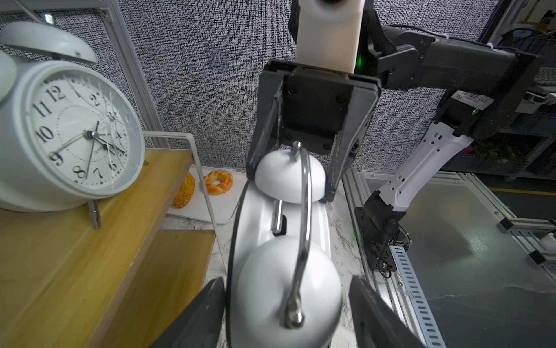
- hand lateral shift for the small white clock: Left by 16.7 centimeters.
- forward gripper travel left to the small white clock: 8.5 centimeters.
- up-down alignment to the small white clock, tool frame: Up by 4.2 centimeters.
